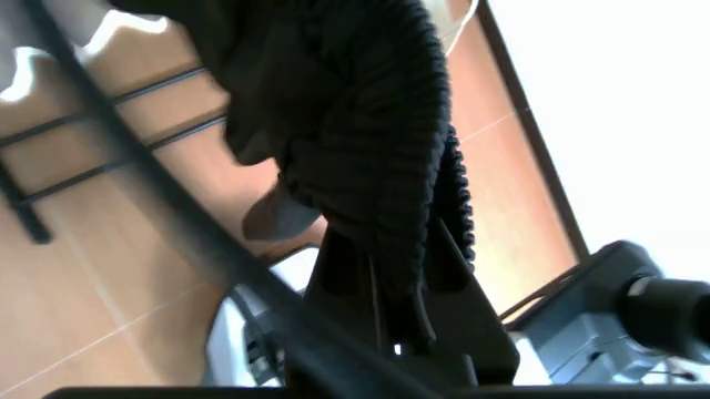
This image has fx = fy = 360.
Is point (649, 160) at less than 200 cm from the camera?
yes
Which is the far one, point (24, 236) or point (175, 61)?
point (175, 61)
How far off is point (103, 311) from whoever took this picture?
about 101.5 cm
how far apart point (649, 160) and point (103, 311)
about 178.2 cm
